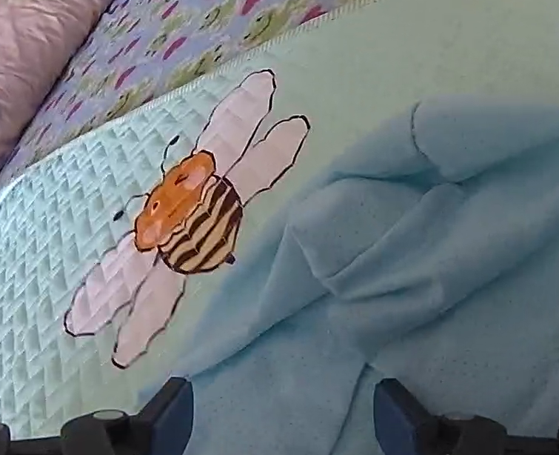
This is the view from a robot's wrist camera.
What distance is the spot at (397, 299) from the camera at? A rough figure will do.
16 cm
Need depth of the spot at (273, 453) from the camera. A rough figure will do.
16 cm
does the camera sit more than 7.5 cm from the spot at (556, 78)
Answer yes or no.
yes
From the camera's point of view, which is nearer: the spot at (157, 378) or the spot at (497, 361)?
the spot at (497, 361)
Would you say the spot at (275, 58) or the spot at (270, 139) is farther from the camera?
the spot at (275, 58)
